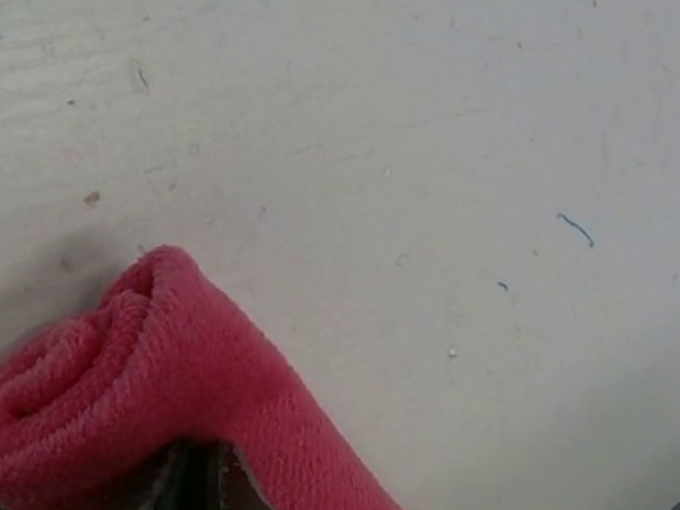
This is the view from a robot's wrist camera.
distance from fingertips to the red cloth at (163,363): 2.8 centimeters.
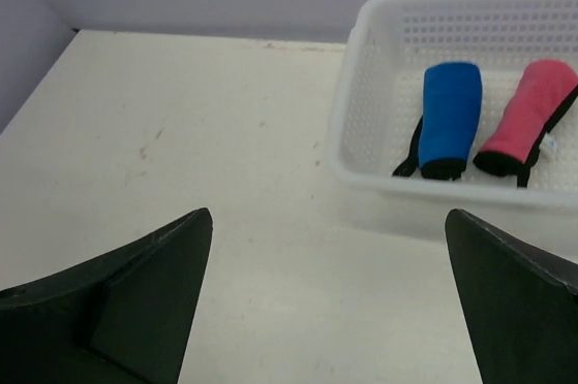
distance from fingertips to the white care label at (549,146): 38.7 centimeters.
